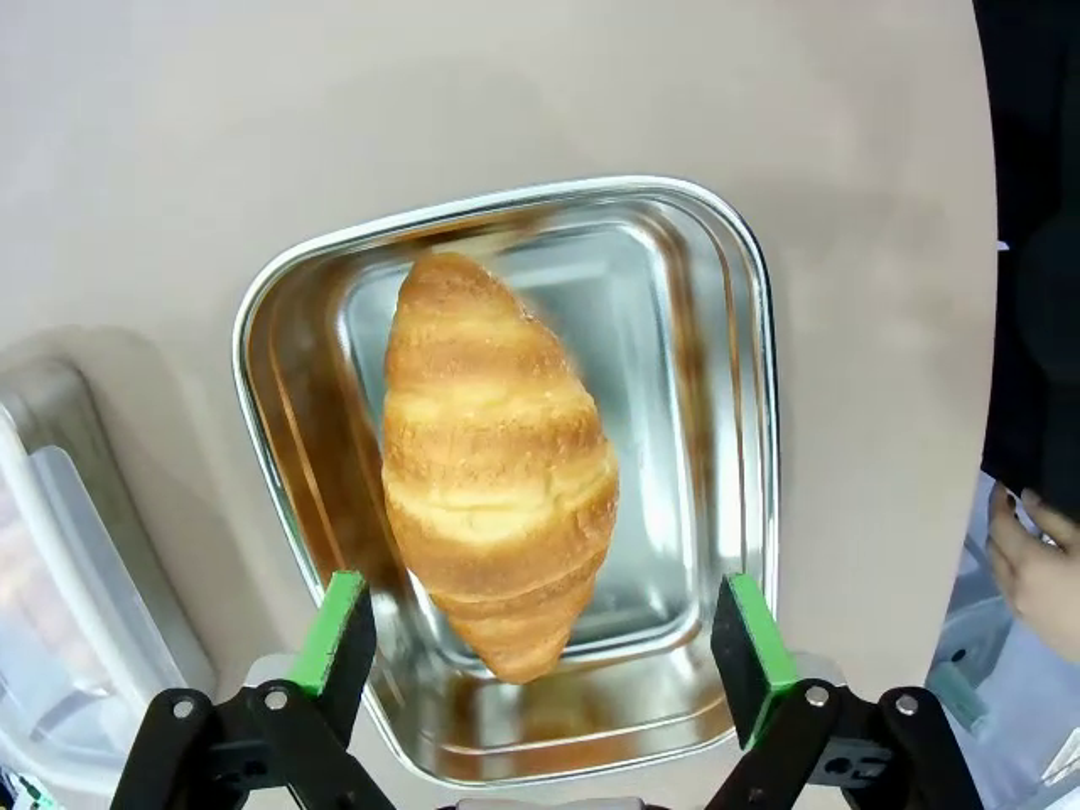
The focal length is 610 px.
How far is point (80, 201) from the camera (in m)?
0.16
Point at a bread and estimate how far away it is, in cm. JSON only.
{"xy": [500, 468], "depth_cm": 15.0}
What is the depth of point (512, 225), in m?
0.17
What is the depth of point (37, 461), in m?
0.14
